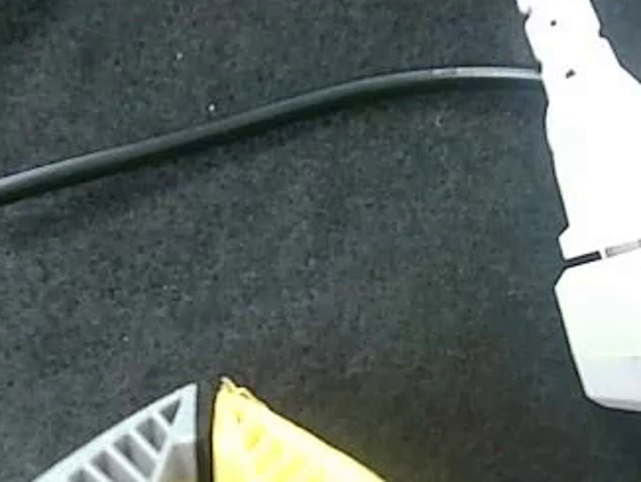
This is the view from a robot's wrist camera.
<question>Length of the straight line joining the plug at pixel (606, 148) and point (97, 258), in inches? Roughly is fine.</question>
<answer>It comes to 3 in.</answer>
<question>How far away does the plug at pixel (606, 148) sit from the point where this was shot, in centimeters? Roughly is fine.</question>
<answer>Somewhere near 12 cm.</answer>
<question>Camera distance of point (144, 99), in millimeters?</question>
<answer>Close to 139 mm.</answer>
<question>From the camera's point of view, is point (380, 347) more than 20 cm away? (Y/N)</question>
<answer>N</answer>
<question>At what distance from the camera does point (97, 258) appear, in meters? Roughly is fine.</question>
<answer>It's about 0.14 m away.</answer>
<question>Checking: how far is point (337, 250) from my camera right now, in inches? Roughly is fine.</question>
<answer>The camera is 5 in from point (337, 250).</answer>
